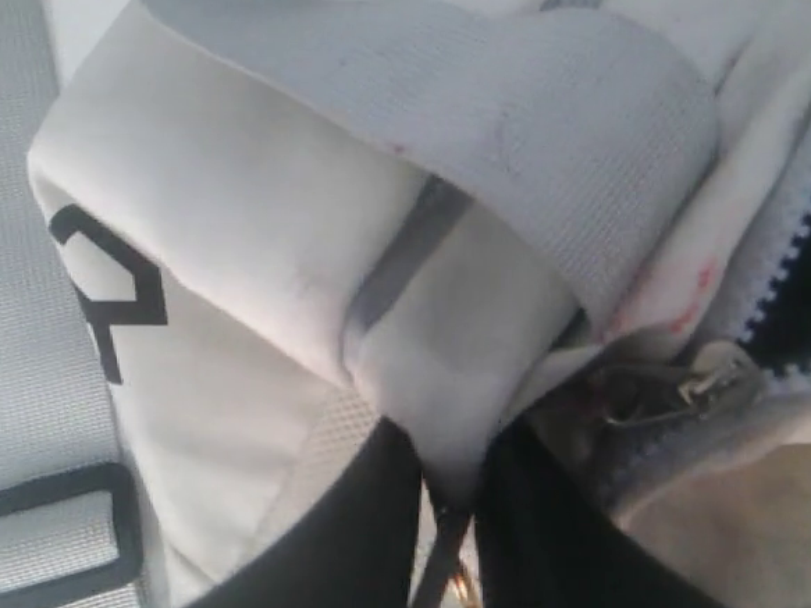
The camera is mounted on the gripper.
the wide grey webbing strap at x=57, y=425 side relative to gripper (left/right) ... left
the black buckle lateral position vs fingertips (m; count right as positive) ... -0.083
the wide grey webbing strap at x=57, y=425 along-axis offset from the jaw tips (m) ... 0.047
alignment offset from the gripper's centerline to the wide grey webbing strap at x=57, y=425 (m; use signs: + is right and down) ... -0.099, 0.029
